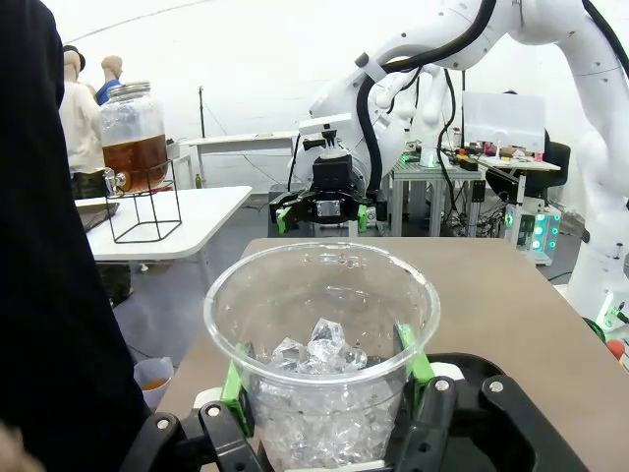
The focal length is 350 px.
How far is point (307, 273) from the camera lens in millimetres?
172

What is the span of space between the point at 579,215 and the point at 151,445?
12.843 ft

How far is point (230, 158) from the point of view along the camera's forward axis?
365.7 cm

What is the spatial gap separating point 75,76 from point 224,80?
1988 millimetres

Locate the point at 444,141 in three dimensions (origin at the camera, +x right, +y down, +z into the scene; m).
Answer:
(0.987, -0.927, 2.657)

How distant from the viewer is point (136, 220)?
35.86 inches

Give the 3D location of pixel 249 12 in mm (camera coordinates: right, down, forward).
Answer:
(-772, -2547, 3051)

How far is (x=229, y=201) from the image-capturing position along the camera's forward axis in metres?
1.045

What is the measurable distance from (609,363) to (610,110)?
41.1 cm

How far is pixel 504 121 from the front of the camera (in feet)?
6.641

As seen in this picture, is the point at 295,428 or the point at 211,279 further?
the point at 211,279

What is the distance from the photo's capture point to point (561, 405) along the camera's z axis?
31.6cm

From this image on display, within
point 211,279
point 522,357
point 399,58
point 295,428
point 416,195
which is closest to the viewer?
point 295,428

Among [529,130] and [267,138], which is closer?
[529,130]

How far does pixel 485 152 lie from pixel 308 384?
2550 millimetres

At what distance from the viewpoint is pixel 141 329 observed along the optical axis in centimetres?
190.4

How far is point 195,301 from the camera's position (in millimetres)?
2199

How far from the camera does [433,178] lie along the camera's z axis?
2141mm

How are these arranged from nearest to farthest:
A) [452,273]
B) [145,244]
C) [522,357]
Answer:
[522,357], [452,273], [145,244]

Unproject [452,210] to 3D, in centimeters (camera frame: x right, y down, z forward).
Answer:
(88.1, -30.4, 228.6)

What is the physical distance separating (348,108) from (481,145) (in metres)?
2.084

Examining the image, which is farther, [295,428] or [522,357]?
[522,357]

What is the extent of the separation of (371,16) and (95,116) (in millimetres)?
2808
